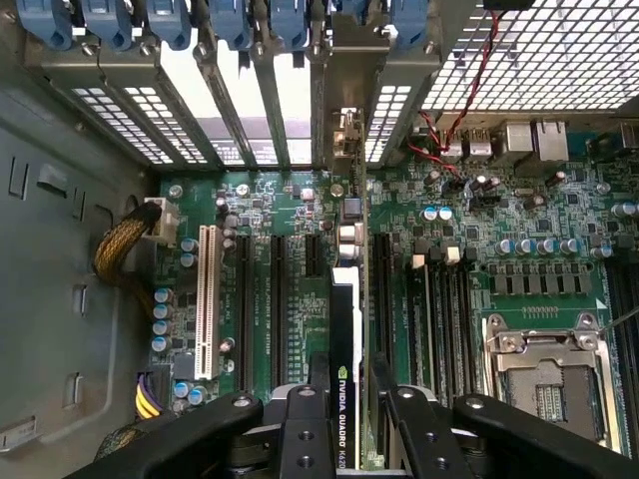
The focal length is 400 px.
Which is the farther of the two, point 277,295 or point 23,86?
point 277,295

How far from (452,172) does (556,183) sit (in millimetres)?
67

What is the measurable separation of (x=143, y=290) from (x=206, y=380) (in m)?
0.06

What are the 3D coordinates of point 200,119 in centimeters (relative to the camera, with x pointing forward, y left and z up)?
(18.2, 5.5, 5.7)

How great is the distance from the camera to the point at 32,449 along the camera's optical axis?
143 mm

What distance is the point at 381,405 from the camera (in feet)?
0.40

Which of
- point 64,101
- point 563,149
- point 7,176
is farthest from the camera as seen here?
point 563,149

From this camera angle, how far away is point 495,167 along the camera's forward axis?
9.69 inches

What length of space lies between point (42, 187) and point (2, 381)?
70 mm

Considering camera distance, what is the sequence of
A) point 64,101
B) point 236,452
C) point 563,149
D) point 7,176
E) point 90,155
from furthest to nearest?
1. point 563,149
2. point 90,155
3. point 64,101
4. point 7,176
5. point 236,452

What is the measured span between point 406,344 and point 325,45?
165mm

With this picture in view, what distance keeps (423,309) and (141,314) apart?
164 millimetres

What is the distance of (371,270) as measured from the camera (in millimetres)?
233

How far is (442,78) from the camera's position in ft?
0.60

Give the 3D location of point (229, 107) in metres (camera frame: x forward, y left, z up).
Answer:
(0.172, 0.040, 0.060)

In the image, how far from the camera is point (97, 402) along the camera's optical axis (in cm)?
18.4

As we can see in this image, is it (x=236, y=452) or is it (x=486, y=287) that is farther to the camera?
(x=486, y=287)

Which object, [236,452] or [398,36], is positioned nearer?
[236,452]

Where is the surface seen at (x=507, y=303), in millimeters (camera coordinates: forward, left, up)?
(235, -112, -36)

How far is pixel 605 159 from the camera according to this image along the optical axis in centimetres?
24.6

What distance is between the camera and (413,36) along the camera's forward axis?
0.440 ft

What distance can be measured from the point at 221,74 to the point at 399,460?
0.14 metres

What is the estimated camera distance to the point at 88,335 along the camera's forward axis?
0.586ft
